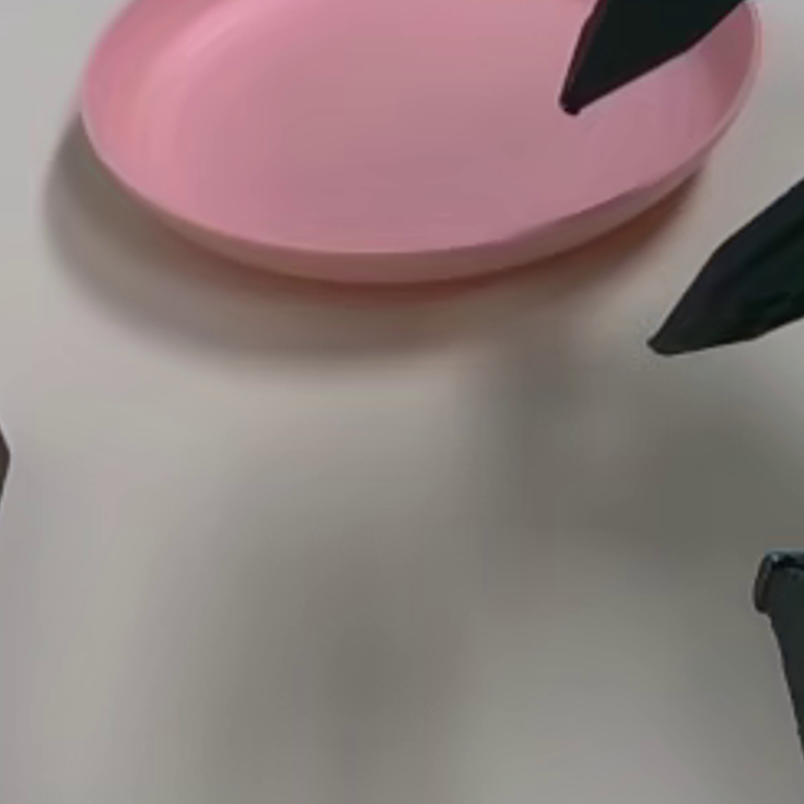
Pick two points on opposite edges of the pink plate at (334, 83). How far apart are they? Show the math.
Real span: about 18.2 cm
Endpoints: (86, 83), (746, 83)
Span in the image = 746 - 86 = 660 px
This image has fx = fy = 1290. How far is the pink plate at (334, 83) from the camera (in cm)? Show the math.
Distance from the camera = focal length * real span / span in the image = 1290 * 18.2 / 660 = 35.6 cm
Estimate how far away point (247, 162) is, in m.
0.367
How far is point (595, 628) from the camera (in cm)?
25.3
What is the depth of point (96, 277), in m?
0.347
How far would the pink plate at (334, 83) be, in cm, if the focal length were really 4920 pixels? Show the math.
Distance from the camera = focal length * real span / span in the image = 4920 * 18.2 / 660 = 135.7 cm
